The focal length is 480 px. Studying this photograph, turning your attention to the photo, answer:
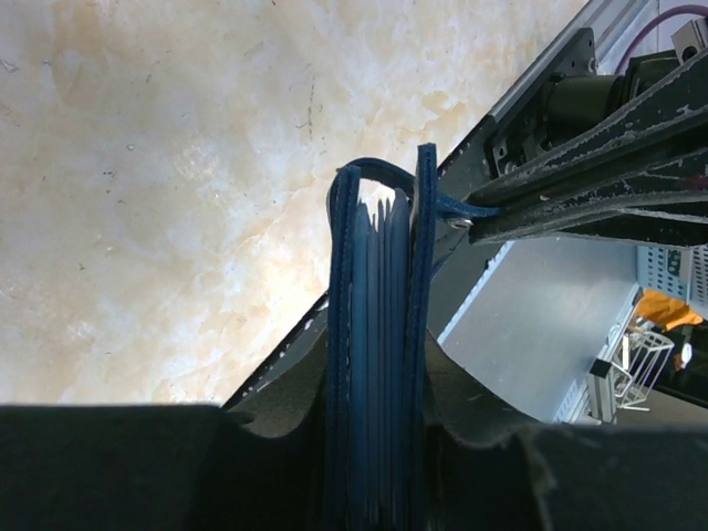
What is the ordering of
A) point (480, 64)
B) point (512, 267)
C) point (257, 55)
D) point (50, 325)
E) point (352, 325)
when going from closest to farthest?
point (352, 325), point (50, 325), point (257, 55), point (480, 64), point (512, 267)

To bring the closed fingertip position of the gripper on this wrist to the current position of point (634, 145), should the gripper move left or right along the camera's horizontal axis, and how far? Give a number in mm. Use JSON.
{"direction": "right", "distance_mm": 59}

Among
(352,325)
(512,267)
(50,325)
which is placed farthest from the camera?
(512,267)

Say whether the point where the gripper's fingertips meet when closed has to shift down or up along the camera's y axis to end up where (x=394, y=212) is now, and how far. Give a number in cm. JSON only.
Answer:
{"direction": "up", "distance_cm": 2.8}

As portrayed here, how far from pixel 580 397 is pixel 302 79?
69.1cm

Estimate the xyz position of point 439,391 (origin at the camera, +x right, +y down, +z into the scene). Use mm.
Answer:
(16, 23, 87)

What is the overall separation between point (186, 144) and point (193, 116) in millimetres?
13

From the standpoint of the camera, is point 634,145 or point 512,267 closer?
point 634,145

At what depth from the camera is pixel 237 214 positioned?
24.2 cm

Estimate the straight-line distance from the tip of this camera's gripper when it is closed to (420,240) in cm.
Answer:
7.3

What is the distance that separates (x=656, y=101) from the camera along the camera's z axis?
0.348 ft

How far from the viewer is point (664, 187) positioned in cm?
10.7

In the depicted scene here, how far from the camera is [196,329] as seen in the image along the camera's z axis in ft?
0.79

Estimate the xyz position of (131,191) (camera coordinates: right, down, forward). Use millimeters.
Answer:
(-93, -31, 204)

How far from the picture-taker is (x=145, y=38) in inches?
7.60

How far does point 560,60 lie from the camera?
42.3 cm

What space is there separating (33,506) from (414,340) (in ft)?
0.19

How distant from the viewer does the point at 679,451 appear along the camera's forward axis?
0.102 ft

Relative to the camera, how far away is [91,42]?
0.593 ft

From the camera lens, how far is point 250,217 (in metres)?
0.25

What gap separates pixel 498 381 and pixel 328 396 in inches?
18.22

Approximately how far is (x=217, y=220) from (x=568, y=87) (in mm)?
324

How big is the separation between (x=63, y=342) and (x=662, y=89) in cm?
22.3

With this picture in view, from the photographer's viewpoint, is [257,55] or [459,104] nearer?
[257,55]

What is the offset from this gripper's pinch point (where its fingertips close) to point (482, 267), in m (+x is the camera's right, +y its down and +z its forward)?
(0.107, -0.018, 0.268)

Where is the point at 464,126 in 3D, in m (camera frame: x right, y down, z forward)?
(0.084, -0.105, 0.359)

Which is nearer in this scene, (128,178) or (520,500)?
(520,500)
